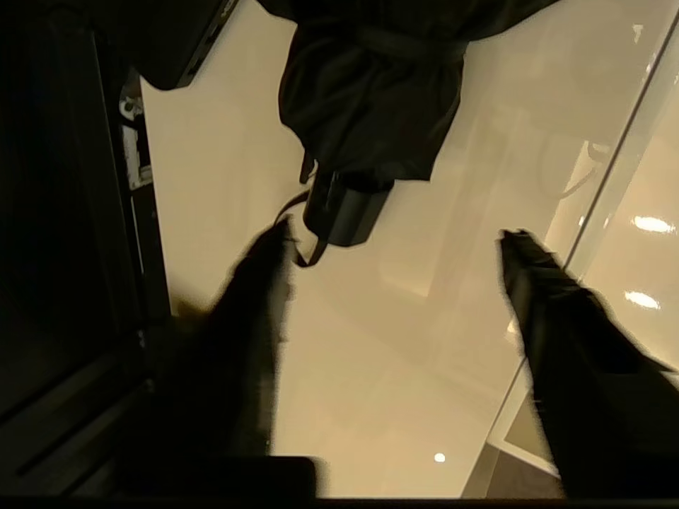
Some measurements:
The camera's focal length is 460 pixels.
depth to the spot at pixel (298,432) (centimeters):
36.9
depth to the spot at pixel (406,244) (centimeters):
25.3
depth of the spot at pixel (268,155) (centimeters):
26.8
